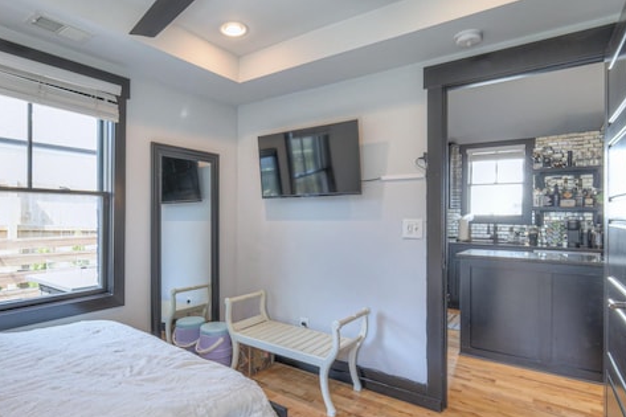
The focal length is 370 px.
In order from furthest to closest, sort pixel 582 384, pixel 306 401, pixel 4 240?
pixel 582 384, pixel 306 401, pixel 4 240

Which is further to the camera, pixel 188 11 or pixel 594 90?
pixel 594 90

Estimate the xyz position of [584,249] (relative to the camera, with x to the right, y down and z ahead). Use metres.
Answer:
(3.09, 0.48, 4.71)

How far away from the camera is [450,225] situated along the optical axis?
18.8 feet

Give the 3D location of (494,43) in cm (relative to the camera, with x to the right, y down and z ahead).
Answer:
(106, -98, 239)

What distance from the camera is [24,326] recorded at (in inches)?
77.9

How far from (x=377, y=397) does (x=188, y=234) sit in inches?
74.3

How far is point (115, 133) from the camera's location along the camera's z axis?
8.08 ft

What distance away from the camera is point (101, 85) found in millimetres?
2343

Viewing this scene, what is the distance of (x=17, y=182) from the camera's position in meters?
2.01

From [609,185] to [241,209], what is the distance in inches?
101

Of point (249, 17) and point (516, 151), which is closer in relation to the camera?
point (249, 17)

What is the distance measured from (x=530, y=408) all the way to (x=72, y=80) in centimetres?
367

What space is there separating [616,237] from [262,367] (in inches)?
96.0

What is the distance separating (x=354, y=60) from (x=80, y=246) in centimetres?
221

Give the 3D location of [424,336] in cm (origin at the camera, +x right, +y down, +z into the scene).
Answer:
(73, 87, 260)

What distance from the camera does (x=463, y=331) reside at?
363 cm

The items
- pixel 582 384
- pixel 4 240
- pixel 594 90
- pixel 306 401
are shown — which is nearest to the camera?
pixel 4 240

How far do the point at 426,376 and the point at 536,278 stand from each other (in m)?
1.43

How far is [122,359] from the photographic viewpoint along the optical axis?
5.21 feet

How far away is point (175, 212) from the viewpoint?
9.49 feet

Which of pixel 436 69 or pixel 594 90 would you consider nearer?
pixel 436 69

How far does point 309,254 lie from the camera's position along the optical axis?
3102mm
